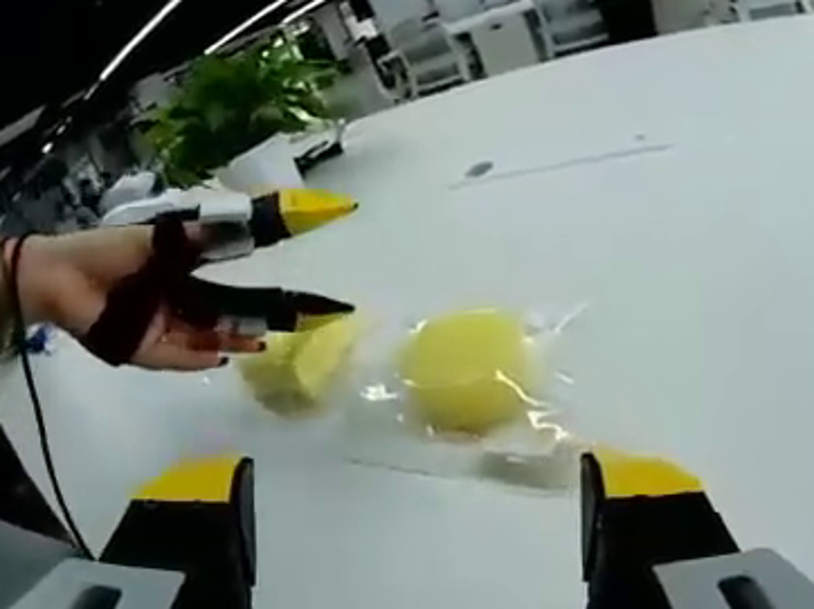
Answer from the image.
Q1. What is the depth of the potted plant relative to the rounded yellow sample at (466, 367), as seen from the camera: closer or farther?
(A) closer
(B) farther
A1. B

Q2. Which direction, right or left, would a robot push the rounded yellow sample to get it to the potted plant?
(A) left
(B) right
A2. A

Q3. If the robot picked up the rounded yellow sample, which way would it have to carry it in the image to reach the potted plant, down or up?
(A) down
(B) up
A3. B

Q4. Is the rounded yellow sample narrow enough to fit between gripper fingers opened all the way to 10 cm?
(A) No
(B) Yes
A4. B

